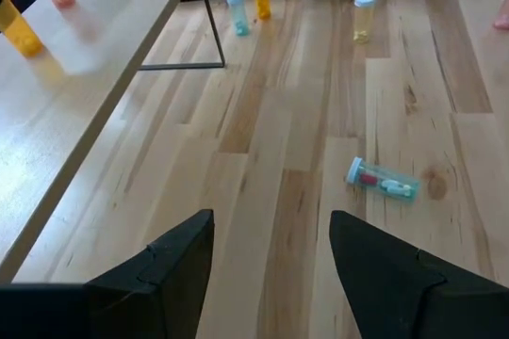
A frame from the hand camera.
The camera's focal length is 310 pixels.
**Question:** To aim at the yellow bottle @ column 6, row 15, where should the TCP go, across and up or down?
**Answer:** 9.0 inches left and 3.7 inches up

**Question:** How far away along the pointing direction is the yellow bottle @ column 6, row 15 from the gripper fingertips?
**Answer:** ~8.1 inches

